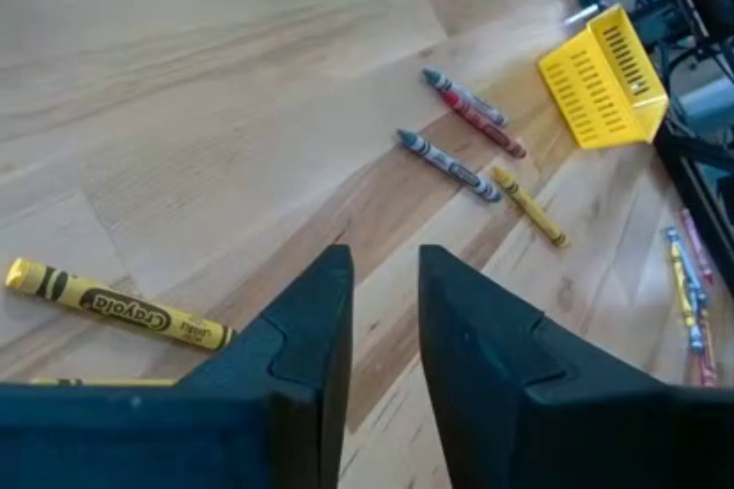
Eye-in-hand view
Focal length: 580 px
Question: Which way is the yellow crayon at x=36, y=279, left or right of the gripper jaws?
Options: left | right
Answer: left

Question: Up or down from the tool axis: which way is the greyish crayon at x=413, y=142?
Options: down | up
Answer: down

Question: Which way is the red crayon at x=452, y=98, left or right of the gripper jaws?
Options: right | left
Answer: right

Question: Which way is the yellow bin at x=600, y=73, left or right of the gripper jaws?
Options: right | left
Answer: right

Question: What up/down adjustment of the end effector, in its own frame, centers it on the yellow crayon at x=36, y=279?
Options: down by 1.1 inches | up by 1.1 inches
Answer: down by 1.1 inches

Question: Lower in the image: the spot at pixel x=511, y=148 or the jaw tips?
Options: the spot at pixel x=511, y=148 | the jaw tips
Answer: the jaw tips

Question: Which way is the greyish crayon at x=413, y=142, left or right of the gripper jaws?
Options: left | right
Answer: right

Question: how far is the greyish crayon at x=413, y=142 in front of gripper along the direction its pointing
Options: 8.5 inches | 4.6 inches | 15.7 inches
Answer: 8.5 inches

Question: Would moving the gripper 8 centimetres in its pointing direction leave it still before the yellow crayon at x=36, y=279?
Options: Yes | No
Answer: No

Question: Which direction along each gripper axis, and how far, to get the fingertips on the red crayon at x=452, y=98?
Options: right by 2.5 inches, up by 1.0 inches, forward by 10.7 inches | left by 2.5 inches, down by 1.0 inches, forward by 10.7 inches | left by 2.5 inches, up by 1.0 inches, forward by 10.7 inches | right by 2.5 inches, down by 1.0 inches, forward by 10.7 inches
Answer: right by 2.5 inches, down by 1.0 inches, forward by 10.7 inches

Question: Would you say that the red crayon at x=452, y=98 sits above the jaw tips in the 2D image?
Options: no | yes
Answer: yes

